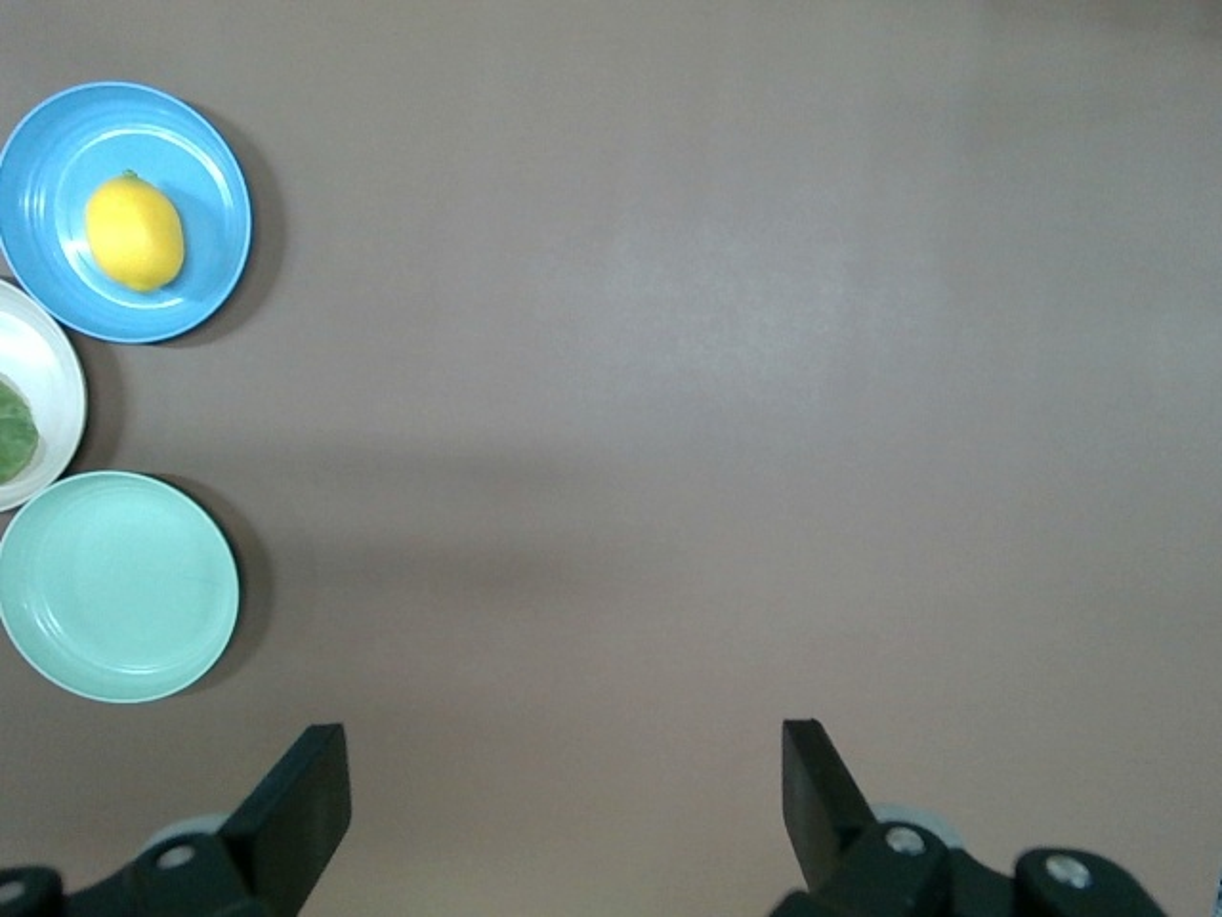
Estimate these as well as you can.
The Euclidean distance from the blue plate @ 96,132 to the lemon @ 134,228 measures 5 inches.
